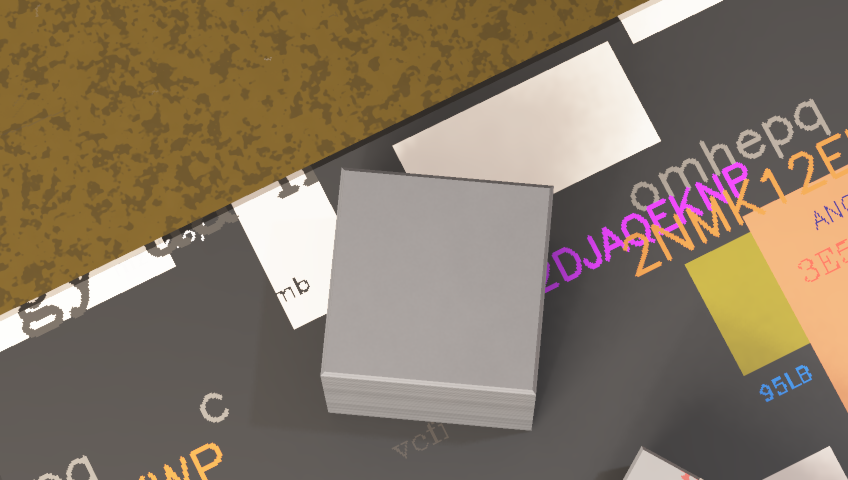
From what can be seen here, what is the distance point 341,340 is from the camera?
747mm

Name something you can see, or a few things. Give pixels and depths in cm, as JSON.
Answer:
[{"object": "cube", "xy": [436, 298], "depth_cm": 74.9}]

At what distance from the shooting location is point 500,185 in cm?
75.5

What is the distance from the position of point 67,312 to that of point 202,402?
41 millimetres

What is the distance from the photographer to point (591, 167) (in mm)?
807

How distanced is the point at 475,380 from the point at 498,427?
0.05m

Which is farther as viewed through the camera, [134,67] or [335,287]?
[134,67]

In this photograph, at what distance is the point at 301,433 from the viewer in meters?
0.79

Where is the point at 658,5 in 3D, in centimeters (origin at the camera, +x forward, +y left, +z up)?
(81.7, -5.9, 5.9)

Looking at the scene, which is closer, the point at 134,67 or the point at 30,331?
the point at 30,331

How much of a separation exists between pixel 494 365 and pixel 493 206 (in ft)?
0.12

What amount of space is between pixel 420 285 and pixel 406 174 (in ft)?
0.09

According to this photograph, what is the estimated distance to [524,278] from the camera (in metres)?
0.75

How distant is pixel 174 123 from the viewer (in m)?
1.55

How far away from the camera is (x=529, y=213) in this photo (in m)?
0.75

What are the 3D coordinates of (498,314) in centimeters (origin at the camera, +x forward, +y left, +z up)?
(74.8, -1.7, -1.7)

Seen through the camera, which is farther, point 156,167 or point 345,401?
point 156,167

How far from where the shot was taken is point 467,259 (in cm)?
75.1
